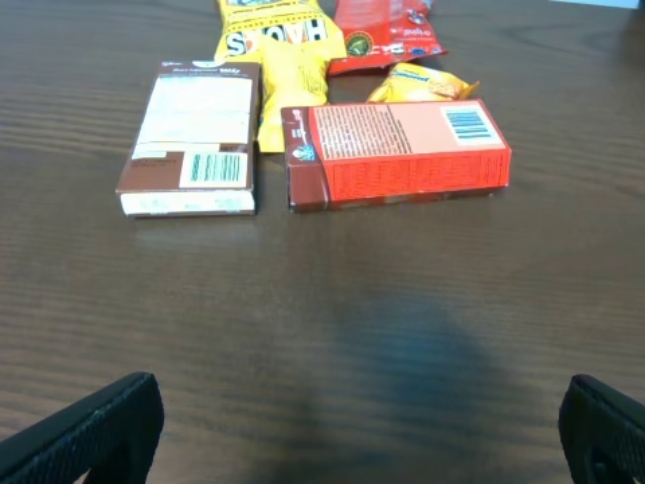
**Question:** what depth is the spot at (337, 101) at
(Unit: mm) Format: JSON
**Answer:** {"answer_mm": 362}

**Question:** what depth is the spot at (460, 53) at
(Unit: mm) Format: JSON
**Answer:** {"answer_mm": 422}

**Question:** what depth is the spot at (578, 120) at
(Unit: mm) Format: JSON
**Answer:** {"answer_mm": 356}

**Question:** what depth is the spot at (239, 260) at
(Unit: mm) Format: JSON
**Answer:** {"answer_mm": 260}

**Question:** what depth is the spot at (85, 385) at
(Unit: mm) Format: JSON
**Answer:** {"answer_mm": 215}

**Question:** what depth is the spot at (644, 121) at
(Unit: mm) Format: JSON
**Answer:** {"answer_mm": 359}

